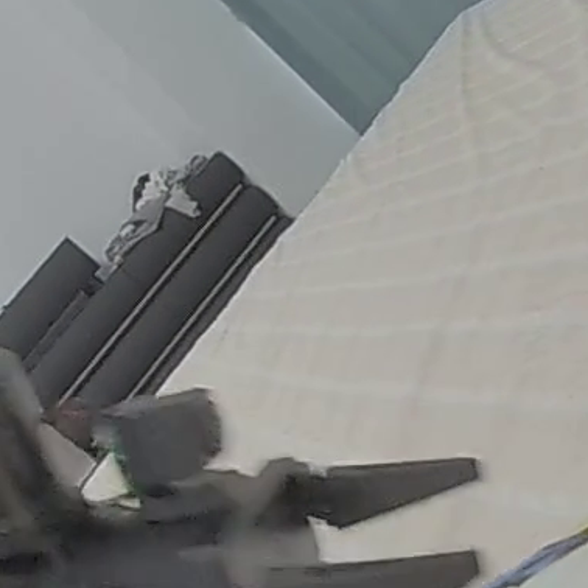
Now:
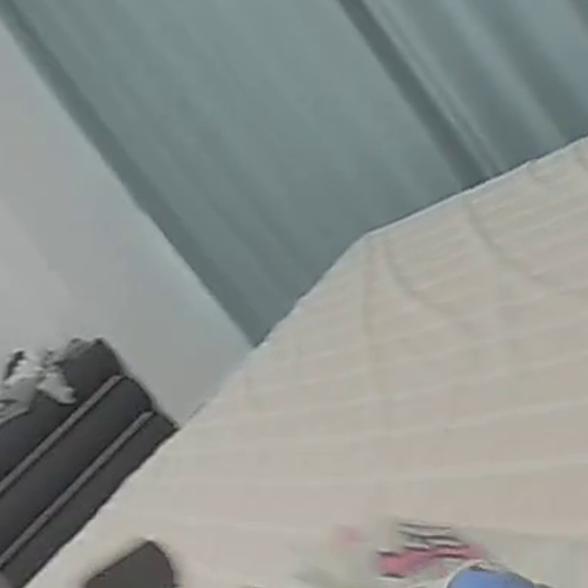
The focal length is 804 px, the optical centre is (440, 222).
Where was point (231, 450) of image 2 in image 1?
[342, 225]
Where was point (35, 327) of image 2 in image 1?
[156, 150]
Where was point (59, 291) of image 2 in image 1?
[176, 113]
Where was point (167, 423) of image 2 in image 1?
[286, 219]
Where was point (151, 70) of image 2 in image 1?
out of view
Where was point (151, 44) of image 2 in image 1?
out of view
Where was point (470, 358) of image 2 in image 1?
[562, 101]
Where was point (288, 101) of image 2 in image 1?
out of view
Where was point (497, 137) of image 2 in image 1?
out of view
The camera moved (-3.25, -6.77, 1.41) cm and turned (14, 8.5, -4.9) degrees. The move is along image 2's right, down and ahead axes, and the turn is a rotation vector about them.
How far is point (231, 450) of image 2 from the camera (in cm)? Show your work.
Same point in image 1: (342, 225)
Lens distortion: too large to triangulate
Depth ~ 126.7 cm
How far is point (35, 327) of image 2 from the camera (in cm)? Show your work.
Same point in image 1: (156, 150)
Lens distortion: too large to triangulate
Depth ~ 302.6 cm
